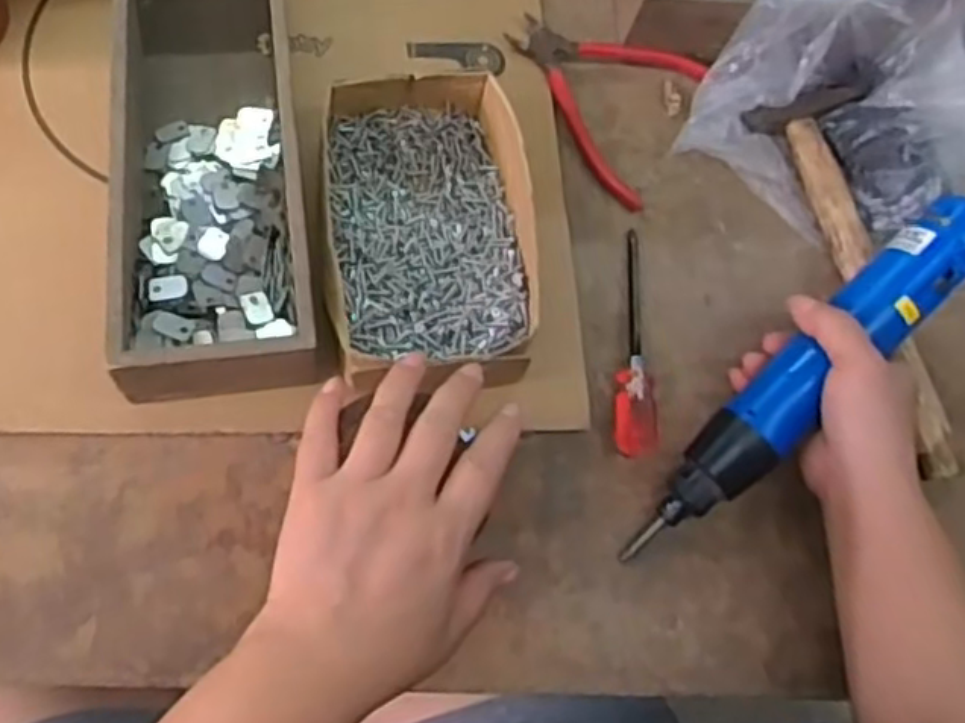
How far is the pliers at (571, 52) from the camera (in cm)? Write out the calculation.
Opposite edges: (526, 17), (640, 211)
Real size across the line of sight ≈ 14.9 cm
Size in pixels = √((640 - 526)² + (211 - 17)²) = 225 px
Focal length ≈ 890 px
Depth = focal length · real size / size in pixels = 890 · 14.9 / 225 = 58.9 cm
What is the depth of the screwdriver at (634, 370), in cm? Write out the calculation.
Opposite edges: (635, 230), (634, 458)
Real size across the line of sight ≈ 13.1 cm
Size in pixels = √((635 - 634)² + (458 - 230)²) = 228 px
Depth = focal length · real size / size in pixels = 890 · 13.1 / 228 = 51.1 cm
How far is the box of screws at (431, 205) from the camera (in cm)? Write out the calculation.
Opposite edges: (433, 74), (435, 365)
Real size across the line of sight ≈ 16.3 cm
Size in pixels = √((435 - 433)² + (365 - 74)²) = 291 px
Depth = focal length · real size / size in pixels = 890 · 16.3 / 291 = 49.9 cm
